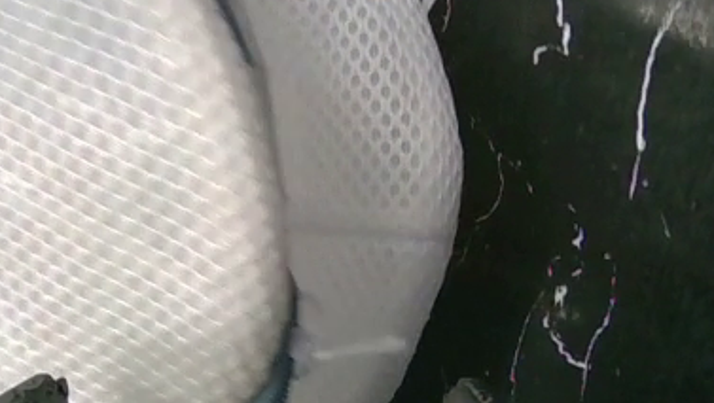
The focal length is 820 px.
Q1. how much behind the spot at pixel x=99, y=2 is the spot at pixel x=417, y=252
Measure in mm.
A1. 43 mm

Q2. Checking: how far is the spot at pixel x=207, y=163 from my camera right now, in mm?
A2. 136 mm

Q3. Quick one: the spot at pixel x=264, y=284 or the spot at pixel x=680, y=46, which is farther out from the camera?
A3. the spot at pixel x=680, y=46

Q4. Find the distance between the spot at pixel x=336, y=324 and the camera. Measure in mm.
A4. 158 mm

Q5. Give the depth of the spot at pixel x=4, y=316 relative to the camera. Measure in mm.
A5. 154 mm

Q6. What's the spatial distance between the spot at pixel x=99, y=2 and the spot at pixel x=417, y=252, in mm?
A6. 81 mm

